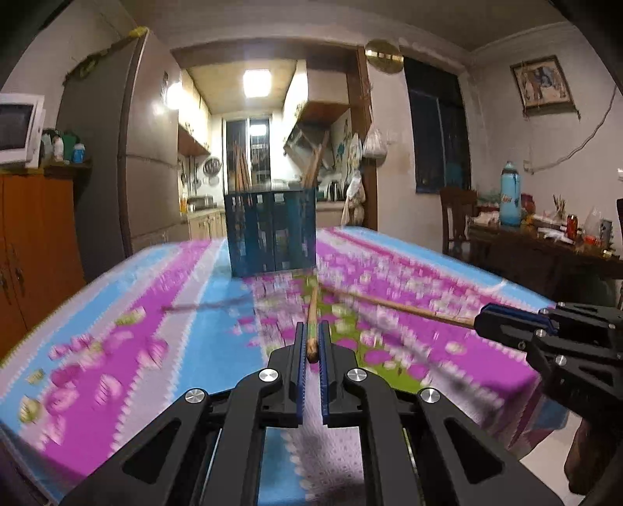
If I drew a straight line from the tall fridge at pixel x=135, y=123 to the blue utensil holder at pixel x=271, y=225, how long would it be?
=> 92.0 cm.
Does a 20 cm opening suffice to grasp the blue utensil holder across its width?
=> Yes.
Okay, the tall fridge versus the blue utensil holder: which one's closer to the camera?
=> The blue utensil holder.
